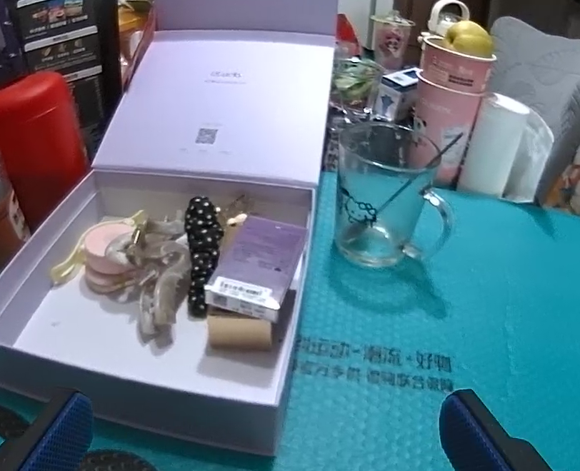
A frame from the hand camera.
Please report how much more distance separates the camera from the point at (x=121, y=143) than from the point at (x=191, y=325). No need to be exact. Tell me briefly.
Answer: Close to 9 cm.
Of the point at (x=571, y=190) and the point at (x=351, y=391), which is a longer way from the camera? Tell me briefly.
Answer: The point at (x=571, y=190) is deeper.
Need the camera-distance difference: the point at (x=303, y=202) minus the point at (x=546, y=433). No need to be exact. Tell me briefly.
Answer: About 14 cm further away.
Need depth of the point at (x=273, y=257) from the camera. No need to be exact. Tell me briefly.
Answer: Roughly 31 cm.
Not the pixel distance, the real one: how far is the point at (x=121, y=143) from the point at (x=351, y=391)? No need to be exact. Tell me briefly.
Answer: About 31 cm apart.
